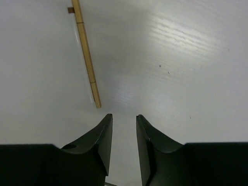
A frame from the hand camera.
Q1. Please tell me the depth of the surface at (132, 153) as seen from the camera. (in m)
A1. 0.255

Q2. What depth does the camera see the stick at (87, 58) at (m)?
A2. 0.190

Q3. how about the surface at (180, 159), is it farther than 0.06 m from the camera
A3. no

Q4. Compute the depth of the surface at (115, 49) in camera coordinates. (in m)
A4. 0.188

